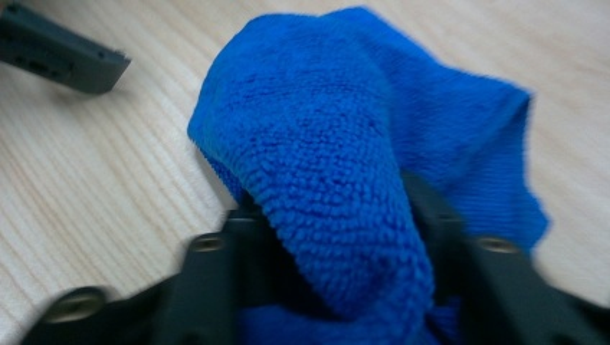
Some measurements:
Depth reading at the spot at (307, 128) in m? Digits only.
0.076
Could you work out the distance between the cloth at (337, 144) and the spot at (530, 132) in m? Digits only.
0.121
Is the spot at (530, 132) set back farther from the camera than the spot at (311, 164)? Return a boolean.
True
